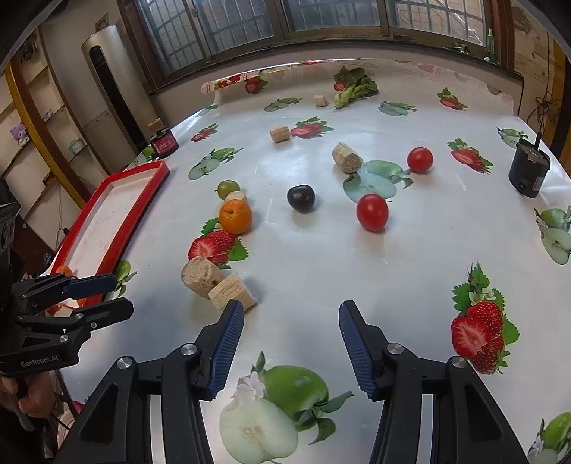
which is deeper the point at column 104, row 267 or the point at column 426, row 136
point at column 426, row 136
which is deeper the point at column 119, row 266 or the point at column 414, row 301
point at column 119, row 266
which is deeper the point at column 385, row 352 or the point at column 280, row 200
point at column 280, row 200
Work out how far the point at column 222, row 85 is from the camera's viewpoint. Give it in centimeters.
53.1
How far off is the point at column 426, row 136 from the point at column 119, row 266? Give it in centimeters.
50.0
